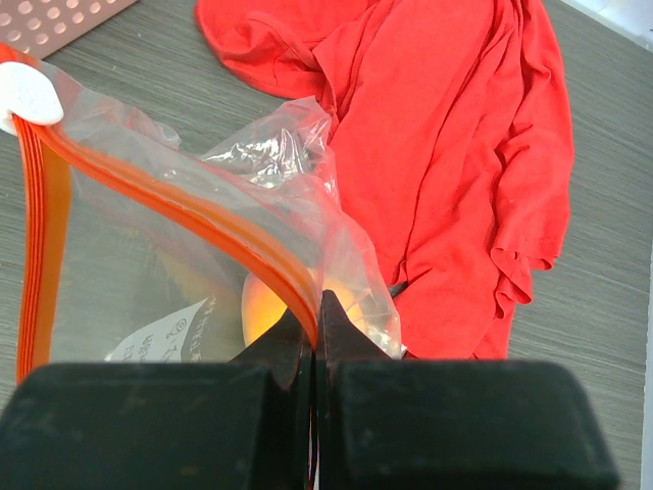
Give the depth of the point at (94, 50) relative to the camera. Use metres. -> Approximately 0.309 metres.
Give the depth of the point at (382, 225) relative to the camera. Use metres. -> Approximately 0.348 metres.
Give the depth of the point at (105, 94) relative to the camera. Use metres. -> Approximately 0.305 metres.
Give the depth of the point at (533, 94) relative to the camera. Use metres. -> Approximately 0.400 metres.
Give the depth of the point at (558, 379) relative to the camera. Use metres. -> Approximately 0.034 metres.
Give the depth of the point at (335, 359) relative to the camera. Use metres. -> Approximately 0.081 metres.
